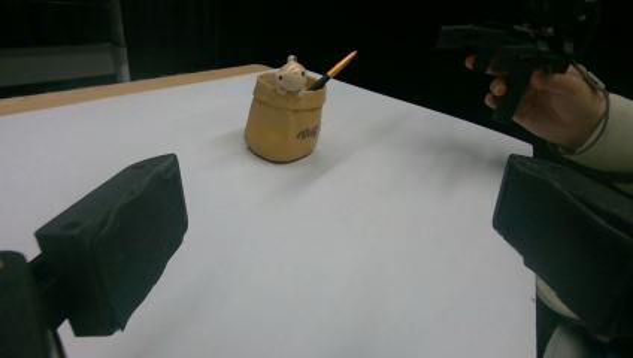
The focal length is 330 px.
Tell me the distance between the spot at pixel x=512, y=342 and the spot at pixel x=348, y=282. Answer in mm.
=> 111
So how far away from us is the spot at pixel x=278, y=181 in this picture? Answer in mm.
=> 320
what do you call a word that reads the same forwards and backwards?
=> it's called a palindrome, like the word level.
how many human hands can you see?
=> just one
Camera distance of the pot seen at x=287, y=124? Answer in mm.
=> 326
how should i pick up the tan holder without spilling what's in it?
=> grip it gently around its sides and keep it upright as you lift.
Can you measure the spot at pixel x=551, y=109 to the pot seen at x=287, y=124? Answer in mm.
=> 324
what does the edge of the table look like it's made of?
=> the edge looks like it's made of light wood.
